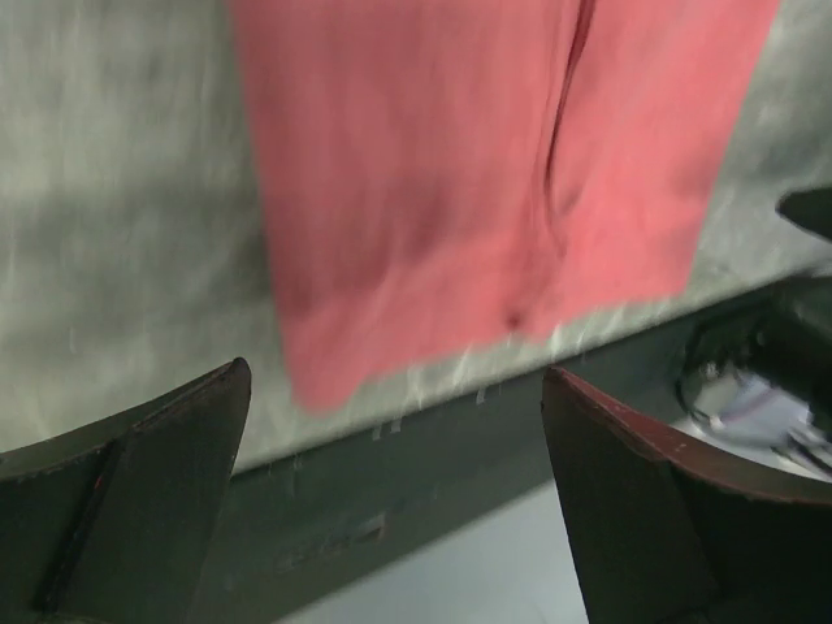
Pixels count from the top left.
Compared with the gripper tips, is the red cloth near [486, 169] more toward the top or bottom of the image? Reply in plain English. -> The red cloth near [486, 169] is closer to the top edge than the gripper tips.
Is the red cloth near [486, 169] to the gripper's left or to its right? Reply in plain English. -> Confirmed: right.
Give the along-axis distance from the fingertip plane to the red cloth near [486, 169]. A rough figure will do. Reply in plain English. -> About 10 centimetres along the axis.
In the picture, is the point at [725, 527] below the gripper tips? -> Yes.
